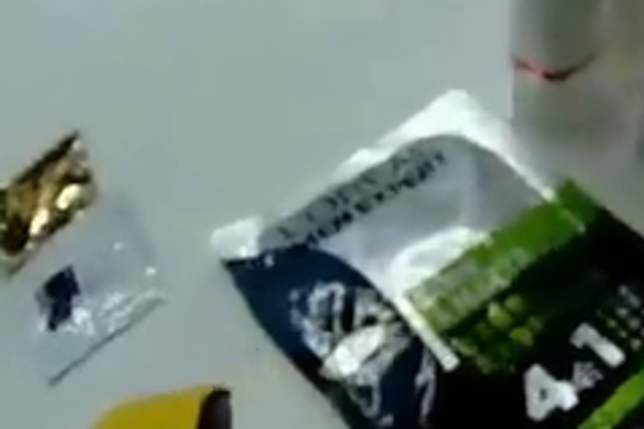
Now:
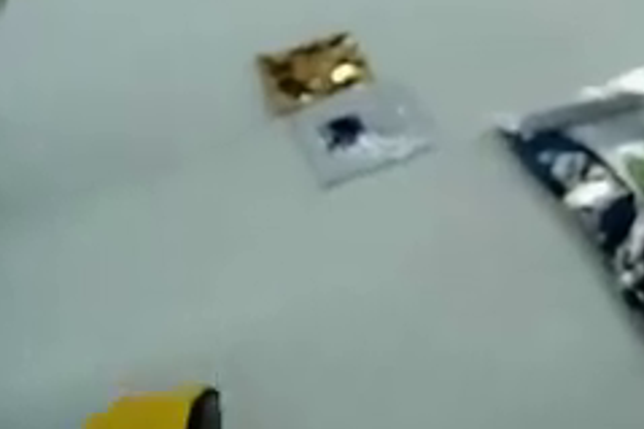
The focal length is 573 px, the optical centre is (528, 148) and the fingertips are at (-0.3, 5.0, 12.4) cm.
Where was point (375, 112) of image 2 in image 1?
[91, 257]
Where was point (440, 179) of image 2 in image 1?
[167, 354]
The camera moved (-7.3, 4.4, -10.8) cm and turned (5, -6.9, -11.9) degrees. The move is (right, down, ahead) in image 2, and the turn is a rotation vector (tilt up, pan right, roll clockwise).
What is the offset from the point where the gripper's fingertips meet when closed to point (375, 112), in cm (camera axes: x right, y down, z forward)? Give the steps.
Match in image 1: (91, 257)
Lens distortion: too large to triangulate
Estimated depth ≈ 30.0 cm
Right of the camera ≈ -8.2 cm
Down from the camera ≈ -1.9 cm
From the fingertips = (right, down, depth) - fingertips = (-8.2, -1.9, 30.0) - (-0.3, 5.0, 12.4) = (-7.9, -6.9, 17.6) cm
Is that point where the fingertips would close? no
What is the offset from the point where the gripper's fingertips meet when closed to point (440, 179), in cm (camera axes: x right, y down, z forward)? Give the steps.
Match in image 1: (167, 354)
Lens distortion: too large to triangulate
Estimated depth ≈ 26.9 cm
Right of the camera = (x - centre x) * depth / focal length = (440 - 528) * 26.9 / 573 = -4.1 cm
Down from the camera = (y - centre y) * depth / focal length = (179 - 148) * 26.9 / 573 = 1.5 cm
From the fingertips = (right, down, depth) - fingertips = (-4.1, 1.5, 26.9) - (-0.3, 5.0, 12.4) = (-3.8, -3.5, 14.5) cm
Is that point where the fingertips would close? no
